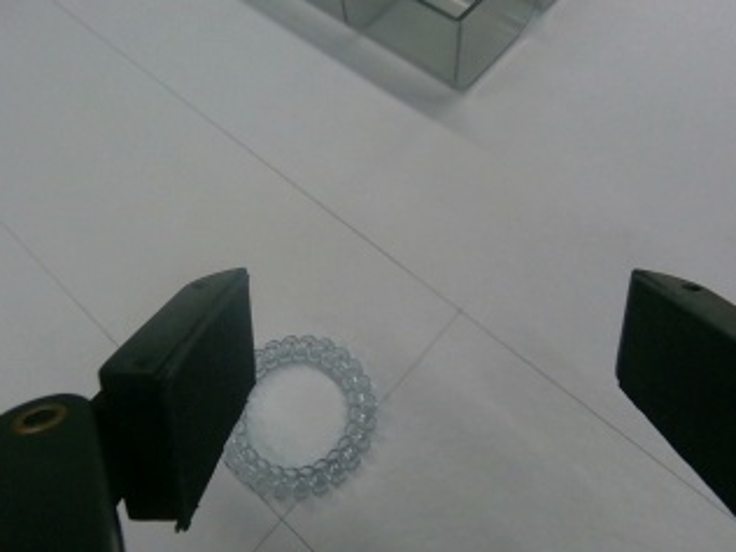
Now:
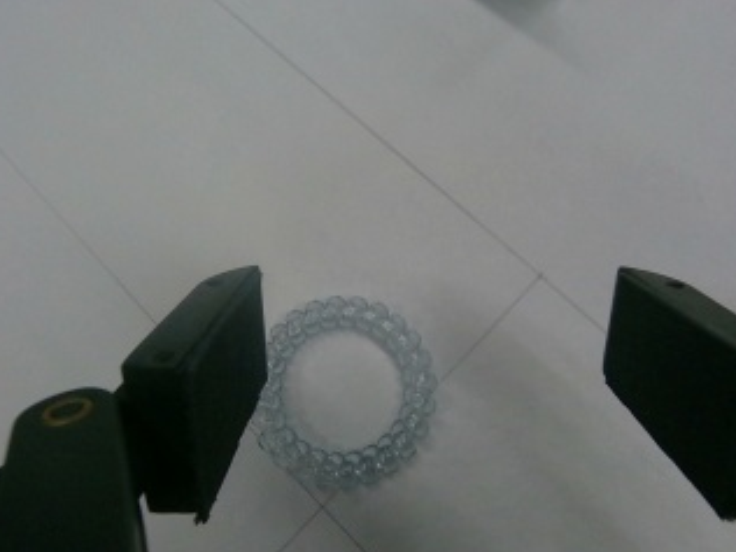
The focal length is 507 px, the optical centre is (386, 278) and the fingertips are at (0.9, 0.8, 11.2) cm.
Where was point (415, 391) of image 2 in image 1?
[359, 411]
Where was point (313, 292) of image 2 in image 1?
[271, 333]
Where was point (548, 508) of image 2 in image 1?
[477, 507]
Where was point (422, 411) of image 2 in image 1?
[365, 426]
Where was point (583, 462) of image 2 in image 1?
[505, 466]
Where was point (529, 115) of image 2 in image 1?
[447, 185]
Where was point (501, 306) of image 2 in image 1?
[429, 337]
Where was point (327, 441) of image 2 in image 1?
[283, 458]
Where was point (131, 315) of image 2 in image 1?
[106, 350]
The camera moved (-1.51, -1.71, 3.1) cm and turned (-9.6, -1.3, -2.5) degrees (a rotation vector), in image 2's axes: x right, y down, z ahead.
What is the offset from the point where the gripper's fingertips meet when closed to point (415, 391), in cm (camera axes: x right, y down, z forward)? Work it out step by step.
Same point in image 1: (359, 411)
Lens distortion: small
With the camera's turn undone = (359, 411) rotated by (9.6, 1.3, 2.5) degrees = (367, 322)
Parallax in y = 322 − 391 = -69 px
Pixels from centre = 322 − 278 = 44 px
Depth = (focal length × move down − pixels from centre × move ahead) / parallax = (507 × (-1.71) − 44 × 3.1) / (-69) = (-866.97 − 136.4) / (-69) = -1003.37 / (-69) = 14.5 cm
Right of the camera = (x − centre x) × depth / focal length = (415 − 386) × 14.5 / 507 = 0.8 cm
Down from the camera = (y − centre y) × depth / focal length = (391 − 278) × 14.5 / 507 = 3.2 cm
Offset = (right, down, depth) − fingertips = (0.8, 3.2, 14.5) − (0.9, 0.8, 11.2) = (-0.1, 2.4, 3.3) cm
Between the fingers? no
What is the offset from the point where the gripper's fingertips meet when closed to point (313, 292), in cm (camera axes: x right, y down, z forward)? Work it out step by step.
Same point in image 1: (271, 333)
Lens distortion: small
With the camera's turn undone = (271, 333) rotated by (9.6, 1.3, 2.5) degrees = (283, 243)
Parallax in y = 243 − 292 = -49 px
Pixels from centre = 243 − 278 = -35 px
Depth = (focal length × move down − pixels from centre × move ahead) / parallax = (507 × (-1.71) − (-35) × 3.1) / (-49) = (-866.97 − (-108.5)) / (-49) = -758.47 / (-49) = 15.5 cm
Right of the camera = (x − centre x) × depth / focal length = (313 − 386) × 15.5 / 507 = -2.2 cm
Down from the camera = (y − centre y) × depth / focal length = (292 − 278) × 15.5 / 507 = 0.4 cm
Offset = (right, down, depth) − fingertips = (-2.2, 0.4, 15.5) − (0.9, 0.8, 11.2) = (-3.1, -0.4, 4.3) cm
Between the fingers? no
